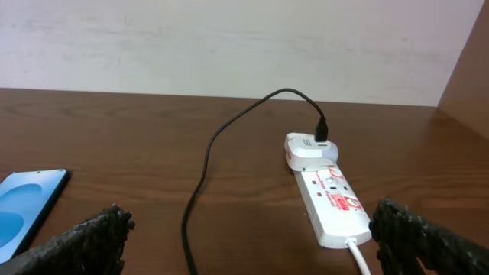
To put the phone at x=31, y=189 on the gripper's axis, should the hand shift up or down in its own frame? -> down
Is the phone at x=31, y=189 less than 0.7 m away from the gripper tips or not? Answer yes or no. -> yes
